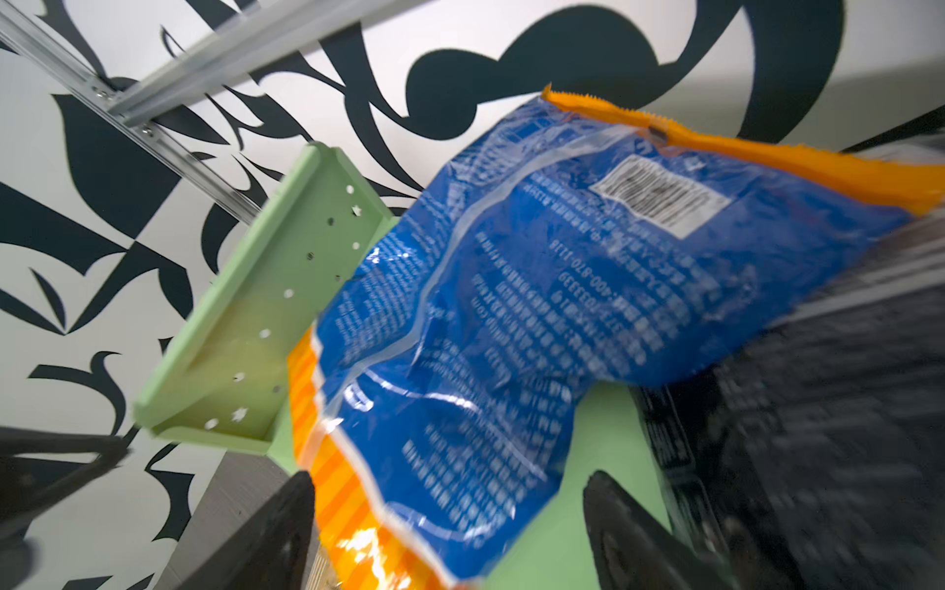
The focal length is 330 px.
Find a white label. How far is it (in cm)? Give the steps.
Location: (677, 203)
Edges: (613, 168), (707, 220)
Apparent size = sqrt((707 - 613)^2 + (220 - 168)^2) = 107 px
True size: about 3.8 cm
Depth = focal length * true size / apparent size = 330 * 3.8 / 107 = 11.7 cm
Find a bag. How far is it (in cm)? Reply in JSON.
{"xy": [608, 242], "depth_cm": 11.4}
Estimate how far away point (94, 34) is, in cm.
38.5
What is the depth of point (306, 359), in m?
0.192
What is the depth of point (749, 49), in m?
0.196
